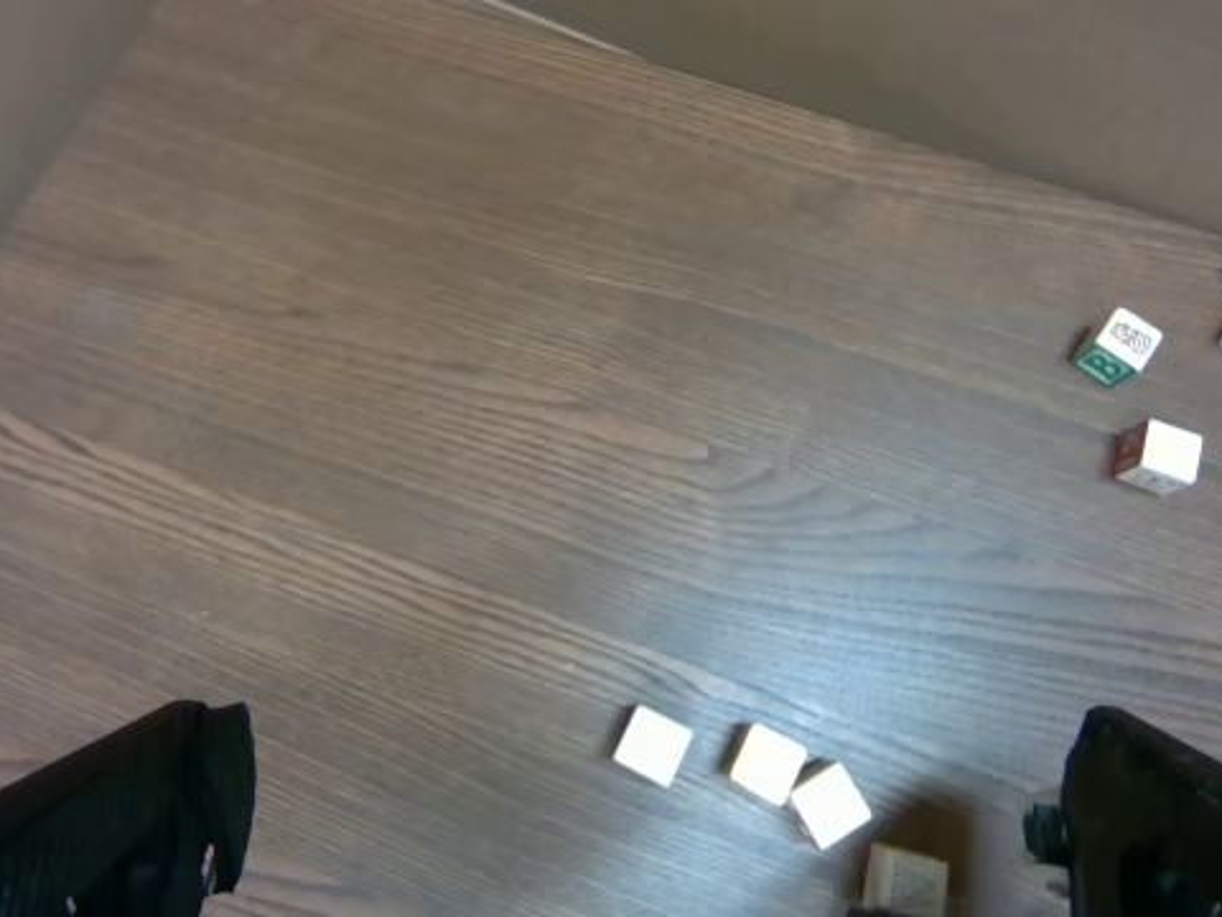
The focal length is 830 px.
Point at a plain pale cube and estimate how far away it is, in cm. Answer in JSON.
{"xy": [658, 737], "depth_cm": 40.9}
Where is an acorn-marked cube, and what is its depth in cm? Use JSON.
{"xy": [1116, 352], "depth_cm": 47.7}
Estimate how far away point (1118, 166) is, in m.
0.52
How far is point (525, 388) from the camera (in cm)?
49.6
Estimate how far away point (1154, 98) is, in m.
0.47
